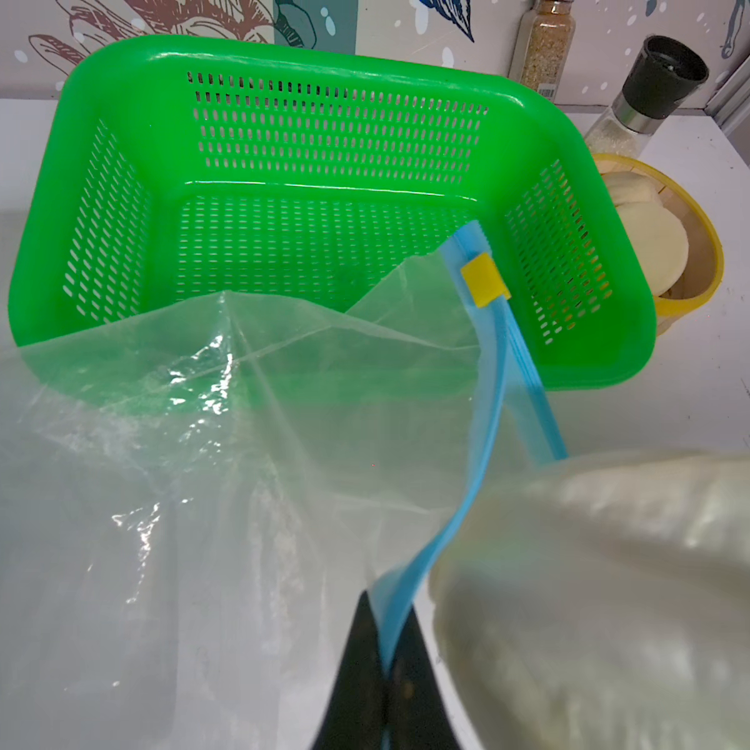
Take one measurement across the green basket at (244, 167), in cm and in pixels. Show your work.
Real size ~ 37.5 cm
Edges: (37, 185), (624, 233)
Size in the image = sqrt((624 - 37)**2 + (233 - 185)**2) = 589 px
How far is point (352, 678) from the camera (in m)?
0.069
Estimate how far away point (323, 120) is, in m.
0.350
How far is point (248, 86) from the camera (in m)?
0.322
